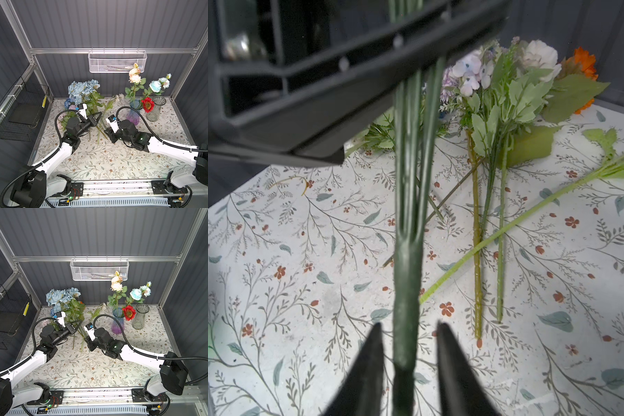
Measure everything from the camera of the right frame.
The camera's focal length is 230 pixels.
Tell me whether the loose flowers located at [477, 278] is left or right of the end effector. right
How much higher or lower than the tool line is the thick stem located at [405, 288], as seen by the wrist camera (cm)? up: 3.3
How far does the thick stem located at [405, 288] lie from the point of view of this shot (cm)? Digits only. 7.2
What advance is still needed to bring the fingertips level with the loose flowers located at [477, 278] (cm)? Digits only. 15.4
